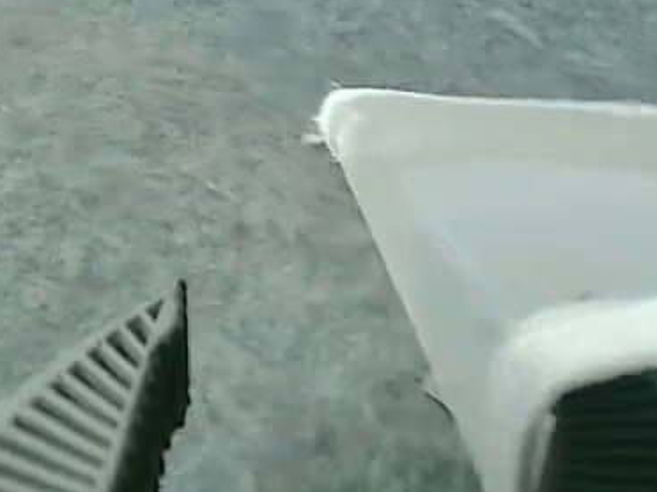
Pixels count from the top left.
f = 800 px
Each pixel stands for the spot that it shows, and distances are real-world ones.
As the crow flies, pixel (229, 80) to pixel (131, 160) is 6.2 cm.
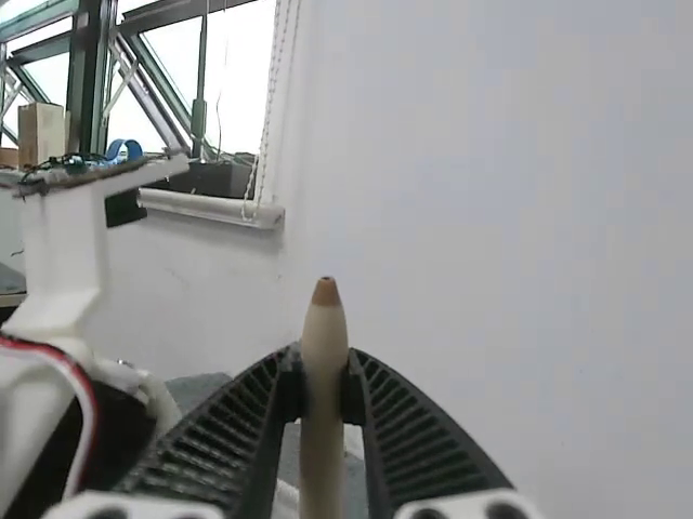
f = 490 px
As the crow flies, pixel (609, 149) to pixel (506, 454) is 28.5 cm.
